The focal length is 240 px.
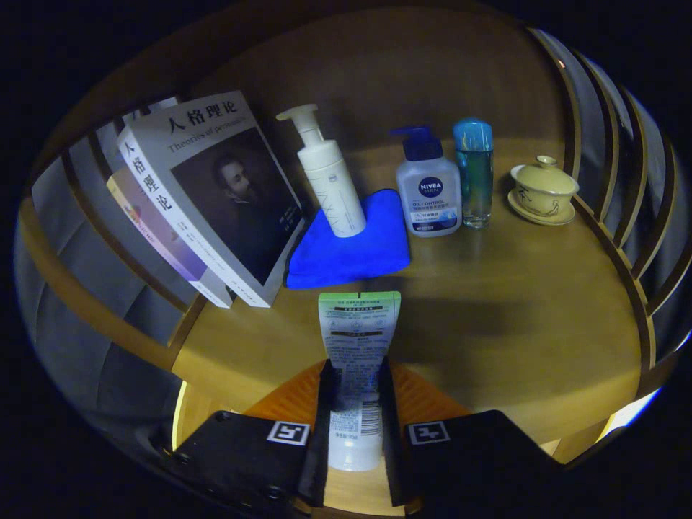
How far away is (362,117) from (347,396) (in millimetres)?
320

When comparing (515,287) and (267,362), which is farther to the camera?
(267,362)

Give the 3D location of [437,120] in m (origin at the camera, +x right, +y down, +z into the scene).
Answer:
(0.106, -0.196, 0.224)

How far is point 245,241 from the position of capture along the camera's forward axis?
22.9 cm

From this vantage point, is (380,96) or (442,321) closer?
(442,321)

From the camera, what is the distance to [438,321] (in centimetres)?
17.8

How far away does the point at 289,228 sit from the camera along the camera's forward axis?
299 mm

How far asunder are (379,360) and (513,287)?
14.4 centimetres

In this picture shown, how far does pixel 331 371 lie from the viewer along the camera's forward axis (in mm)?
120

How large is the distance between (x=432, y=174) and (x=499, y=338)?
0.167 m

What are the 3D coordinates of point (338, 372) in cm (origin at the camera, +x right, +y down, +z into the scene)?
(-0.5, 7.3, 11.9)

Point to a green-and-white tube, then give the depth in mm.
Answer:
(358, 346), 123 mm

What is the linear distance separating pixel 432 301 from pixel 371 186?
213mm

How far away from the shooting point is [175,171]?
146 millimetres

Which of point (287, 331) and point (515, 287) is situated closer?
point (515, 287)

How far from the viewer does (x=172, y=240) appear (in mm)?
205

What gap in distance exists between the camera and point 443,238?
0.796 feet

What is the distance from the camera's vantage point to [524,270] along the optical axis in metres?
0.177

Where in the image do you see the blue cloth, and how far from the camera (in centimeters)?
[355, 249], 24.3 centimeters

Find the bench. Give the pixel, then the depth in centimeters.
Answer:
(507,303), 16.3 centimeters
